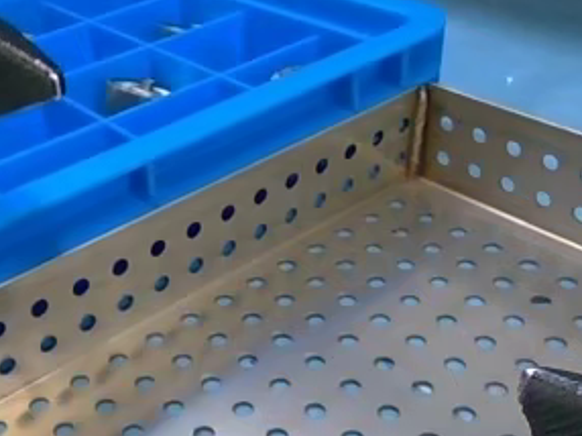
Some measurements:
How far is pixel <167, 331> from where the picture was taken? Somewhere near 26 cm.
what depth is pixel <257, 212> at Somewhere near 28 cm.
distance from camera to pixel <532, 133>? Roughly 29 cm from the viewpoint.
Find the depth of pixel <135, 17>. 40 cm, roughly.
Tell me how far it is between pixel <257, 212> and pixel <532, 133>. ~10 cm
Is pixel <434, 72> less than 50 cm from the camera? yes
